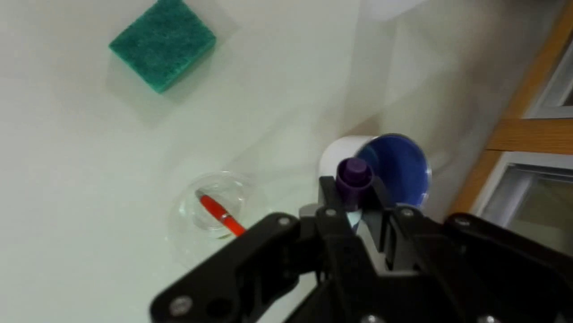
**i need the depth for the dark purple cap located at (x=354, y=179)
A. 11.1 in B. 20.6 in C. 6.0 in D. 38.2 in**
C

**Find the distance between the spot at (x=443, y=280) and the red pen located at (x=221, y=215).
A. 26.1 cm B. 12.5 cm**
A

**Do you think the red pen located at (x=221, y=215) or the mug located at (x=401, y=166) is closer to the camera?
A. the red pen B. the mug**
A

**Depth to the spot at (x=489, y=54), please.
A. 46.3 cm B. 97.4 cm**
A

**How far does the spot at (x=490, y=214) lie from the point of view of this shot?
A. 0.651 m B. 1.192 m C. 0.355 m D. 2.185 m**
C

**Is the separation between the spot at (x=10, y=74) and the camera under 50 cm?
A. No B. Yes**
B

